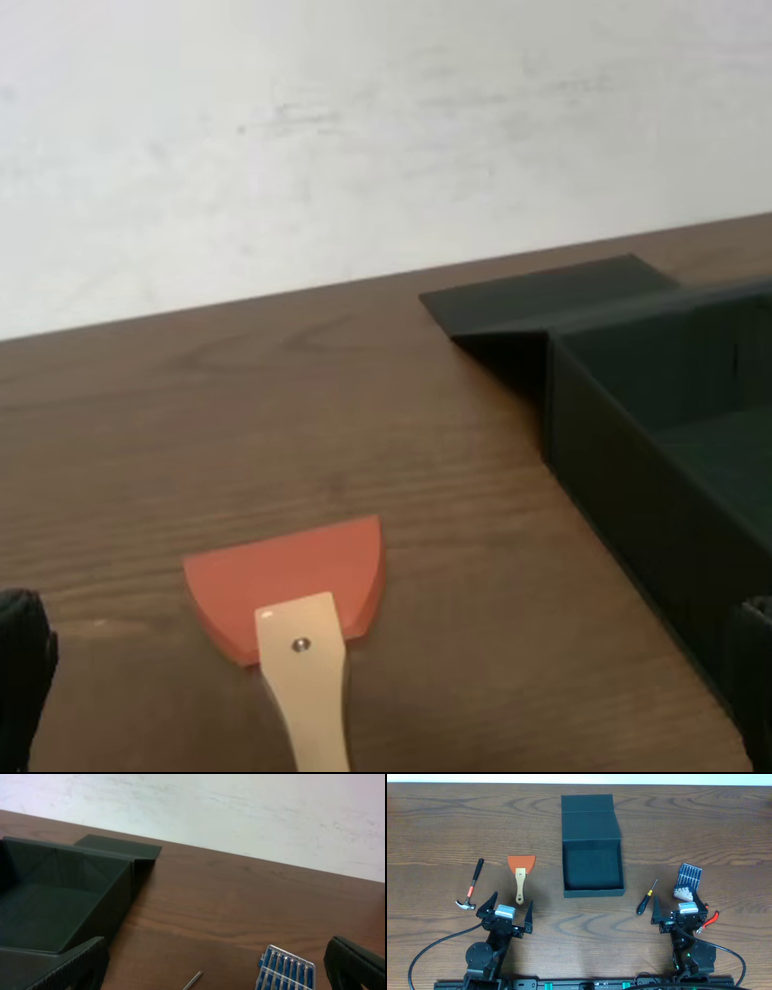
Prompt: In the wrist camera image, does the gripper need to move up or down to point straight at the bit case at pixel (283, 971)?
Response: Down.

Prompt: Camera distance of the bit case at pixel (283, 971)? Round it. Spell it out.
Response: Twenty-nine centimetres.

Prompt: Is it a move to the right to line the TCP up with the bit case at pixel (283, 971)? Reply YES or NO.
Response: YES.

